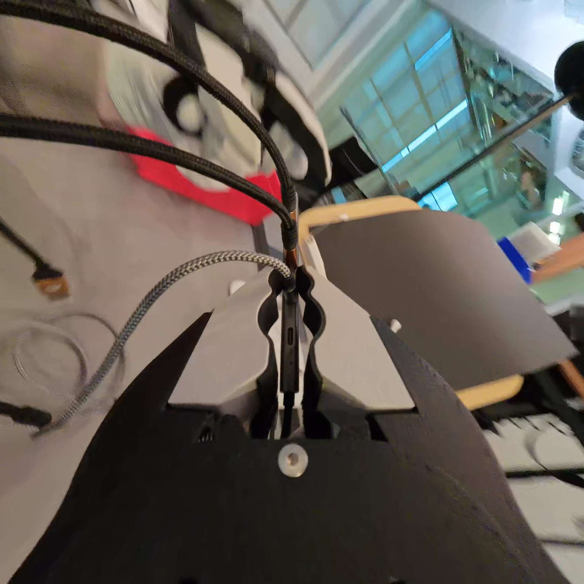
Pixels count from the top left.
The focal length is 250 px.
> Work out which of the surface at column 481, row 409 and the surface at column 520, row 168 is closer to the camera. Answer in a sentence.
In this photo, of the surface at column 481, row 409 and the surface at column 520, row 168, the one closer to the camera is the surface at column 481, row 409.
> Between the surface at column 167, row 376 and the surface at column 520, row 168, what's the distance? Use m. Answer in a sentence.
The 3D distance between the surface at column 167, row 376 and the surface at column 520, row 168 comes to 5.85 m.
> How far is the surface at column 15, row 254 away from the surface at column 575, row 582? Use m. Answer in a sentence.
The surface at column 15, row 254 and the surface at column 575, row 582 are 4.93 m apart.
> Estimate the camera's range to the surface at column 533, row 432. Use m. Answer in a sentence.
In camera coordinates, the surface at column 533, row 432 has a depth of 2.64 m.
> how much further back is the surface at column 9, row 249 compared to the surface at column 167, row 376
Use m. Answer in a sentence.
The distance from the camera to the surface at column 9, row 249 exceeds that to the surface at column 167, row 376 by 0.18 m.
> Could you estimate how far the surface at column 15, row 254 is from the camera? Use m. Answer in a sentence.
The surface at column 15, row 254 lies at roughly 0.25 m from the camera.
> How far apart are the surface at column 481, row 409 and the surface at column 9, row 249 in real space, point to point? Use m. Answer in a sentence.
distance from the surface at column 481, row 409 to the surface at column 9, row 249 is roughly 2.12 m
